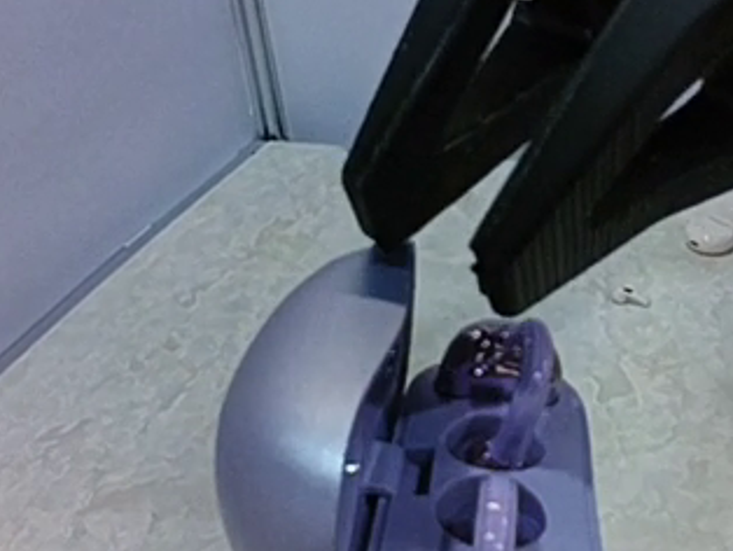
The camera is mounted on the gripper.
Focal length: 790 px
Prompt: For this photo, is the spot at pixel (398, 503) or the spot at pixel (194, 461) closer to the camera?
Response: the spot at pixel (398, 503)

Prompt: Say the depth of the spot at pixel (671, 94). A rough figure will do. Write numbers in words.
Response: four inches

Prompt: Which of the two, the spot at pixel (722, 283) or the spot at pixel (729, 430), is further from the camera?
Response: the spot at pixel (722, 283)

